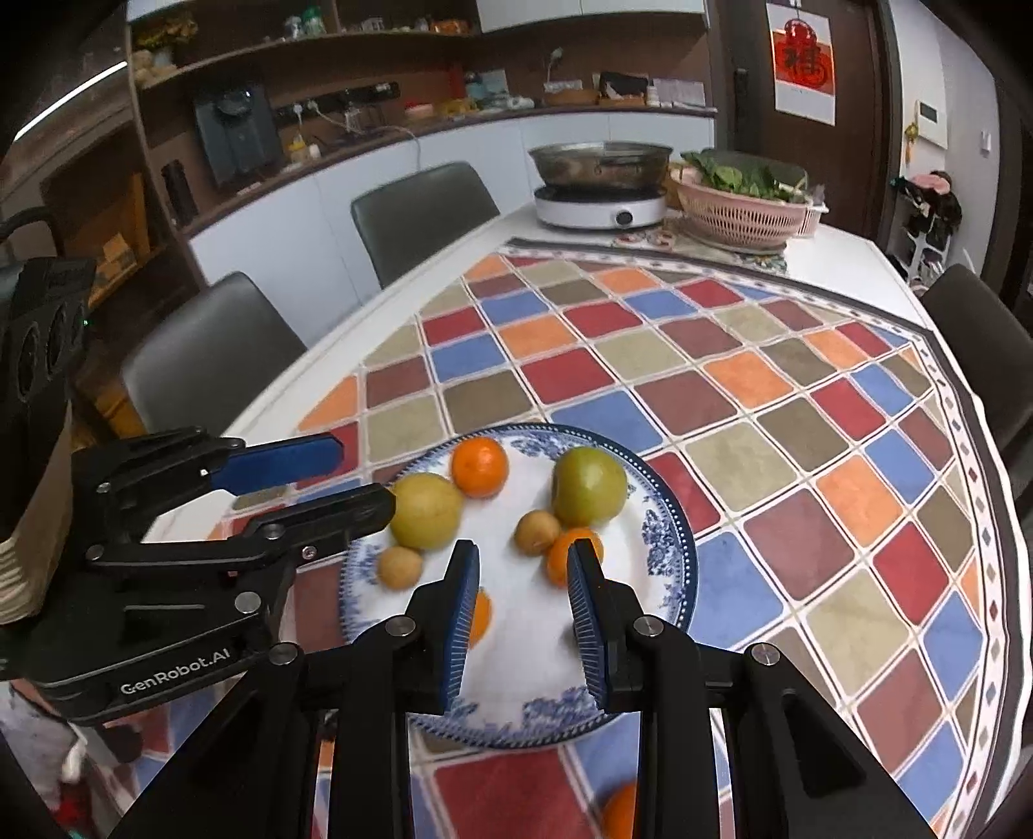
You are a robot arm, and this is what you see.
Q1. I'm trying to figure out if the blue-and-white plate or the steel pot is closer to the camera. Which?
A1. blue-and-white plate

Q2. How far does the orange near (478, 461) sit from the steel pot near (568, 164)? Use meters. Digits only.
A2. 0.556

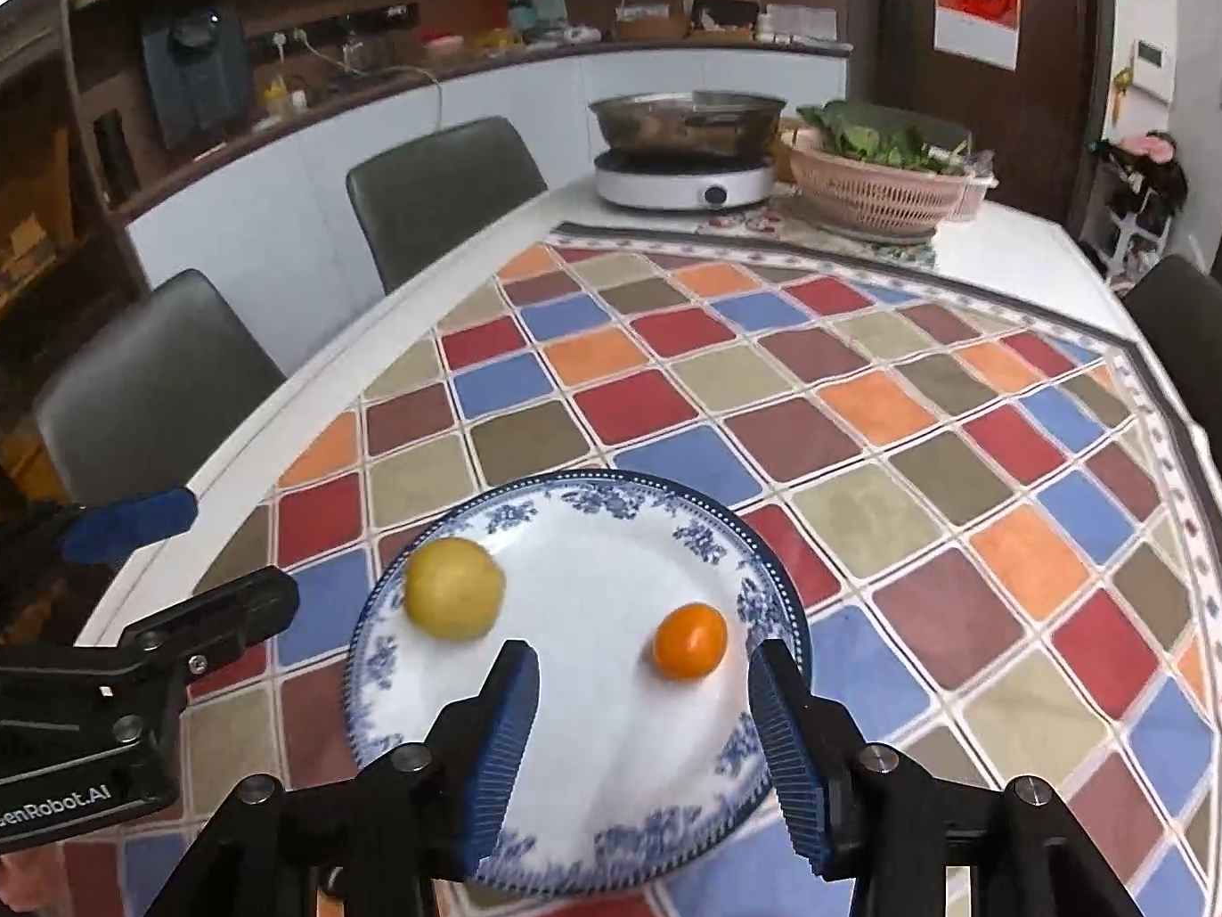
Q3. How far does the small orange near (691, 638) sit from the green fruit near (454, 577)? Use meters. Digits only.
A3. 0.106

